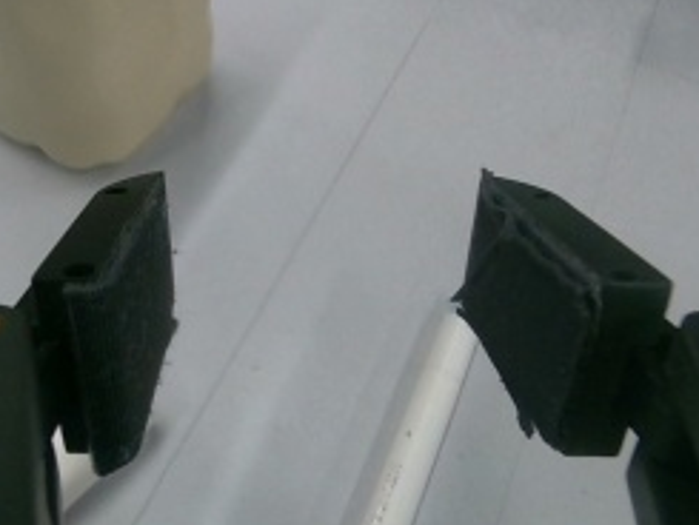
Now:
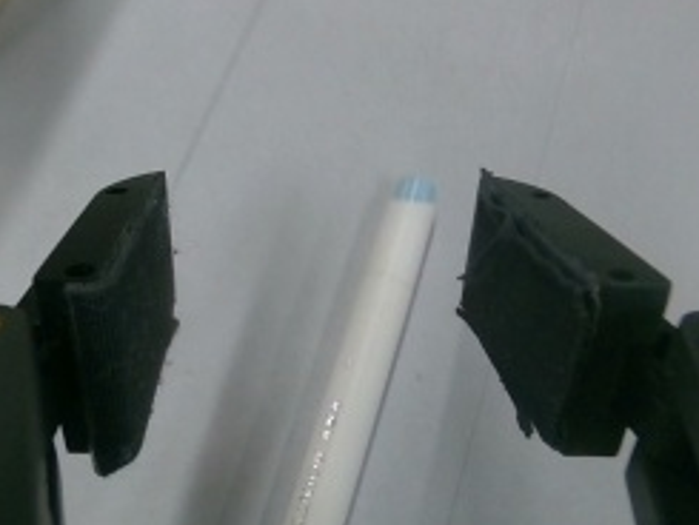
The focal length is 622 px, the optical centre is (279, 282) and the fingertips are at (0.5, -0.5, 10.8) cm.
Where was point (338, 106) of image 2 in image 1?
[408, 236]
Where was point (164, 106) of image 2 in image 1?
[272, 222]
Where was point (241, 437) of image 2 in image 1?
[313, 488]
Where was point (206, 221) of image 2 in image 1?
[301, 313]
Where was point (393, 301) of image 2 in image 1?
[446, 391]
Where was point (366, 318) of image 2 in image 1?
[424, 400]
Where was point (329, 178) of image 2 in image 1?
[398, 290]
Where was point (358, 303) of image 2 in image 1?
[418, 388]
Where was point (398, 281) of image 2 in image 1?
[450, 376]
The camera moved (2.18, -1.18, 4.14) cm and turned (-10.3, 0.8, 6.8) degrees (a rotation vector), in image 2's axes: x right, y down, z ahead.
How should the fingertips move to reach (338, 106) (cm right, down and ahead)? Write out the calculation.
Match in image 1: (408, 236)
Lens distortion: small
Corrected for the turn = (408, 236) rotated by (10.3, -0.8, -6.8) degrees = (390, 106)
Disparity in x = 390 - 338 = 52 px
Pixels from centre = 390 - 279 = 111 px
Depth = (focal length * move right - pixels from centre * move ahead) / disparity = (622 * 2.18 - 111 * 4.14) / 52 = (1355.96 - 459.54) / 52 = 896.42 / 52 = 17.2 cm
Right of the camera = (x - centre x) * depth / focal length = (338 - 279) * 17.2 / 622 = 1.6 cm
Down from the camera = (y - centre y) * depth / focal length = (106 - 282) * 17.2 / 622 = -4.9 cm
From the fingertips = (right, down, depth) - fingertips = (1.6, -4.9, 17.2) - (0.5, -0.5, 10.8) = (1.1, -4.4, 6.4) cm
Between the fingers? no
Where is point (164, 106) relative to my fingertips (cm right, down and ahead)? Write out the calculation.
Match in image 1: (272, 222)
Lens distortion: small
Corrected for the turn = (272, 222) rotated by (10.3, -0.8, -6.8) degrees = (249, 108)
Disparity in x = 249 - 164 = 85 px
Pixels from centre = 249 - 279 = -30 px
Depth = (focal length * move right - pixels from centre * move ahead) / disparity = (622 * 2.18 - (-30) * 4.14) / 85 = (1355.96 - (-124.2)) / 85 = 1480.16 / 85 = 17.4 cm
Right of the camera = (x - centre x) * depth / focal length = (164 - 279) * 17.4 / 622 = -3.2 cm
Down from the camera = (y - centre y) * depth / focal length = (106 - 282) * 17.4 / 622 = -4.9 cm
From the fingertips = (right, down, depth) - fingertips = (-3.2, -4.9, 17.4) - (0.5, -0.5, 10.8) = (-3.7, -4.4, 6.6) cm
Between the fingers? no
